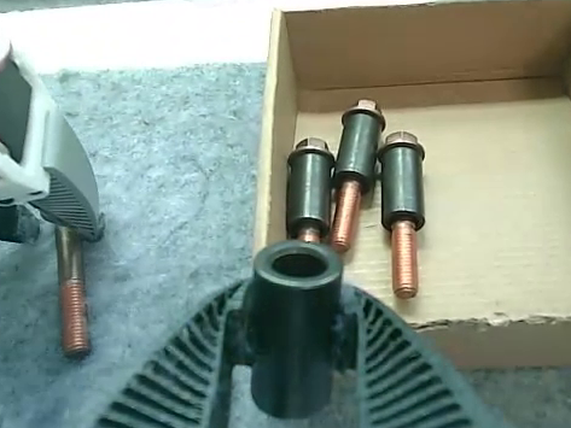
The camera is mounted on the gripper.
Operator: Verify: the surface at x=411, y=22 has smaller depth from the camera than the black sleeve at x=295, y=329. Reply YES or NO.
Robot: NO.
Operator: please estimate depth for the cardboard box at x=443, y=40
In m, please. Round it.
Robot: 0.26 m.
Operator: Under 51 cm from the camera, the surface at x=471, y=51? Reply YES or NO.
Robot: YES.
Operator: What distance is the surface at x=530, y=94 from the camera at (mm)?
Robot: 268 mm.
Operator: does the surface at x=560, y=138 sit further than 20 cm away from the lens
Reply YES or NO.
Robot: YES.
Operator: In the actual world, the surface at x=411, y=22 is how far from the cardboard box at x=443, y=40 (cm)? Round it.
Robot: 2 cm.
